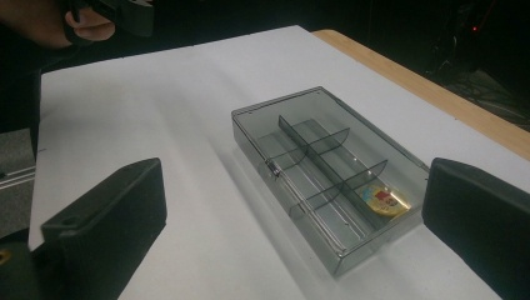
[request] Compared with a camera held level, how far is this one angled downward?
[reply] 44°
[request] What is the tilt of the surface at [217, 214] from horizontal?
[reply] 0°
